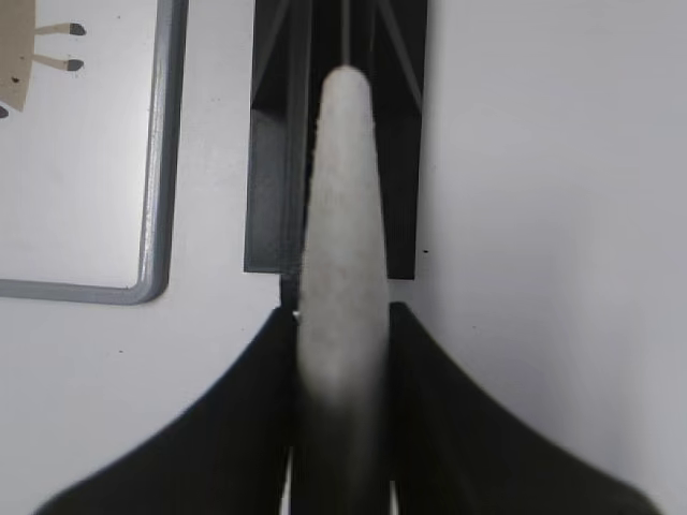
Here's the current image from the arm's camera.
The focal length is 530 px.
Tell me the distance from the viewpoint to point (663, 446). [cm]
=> 25.0 cm
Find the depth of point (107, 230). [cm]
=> 23.8 cm
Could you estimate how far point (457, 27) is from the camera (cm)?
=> 24.3 cm
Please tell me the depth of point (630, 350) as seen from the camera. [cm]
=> 24.8 cm
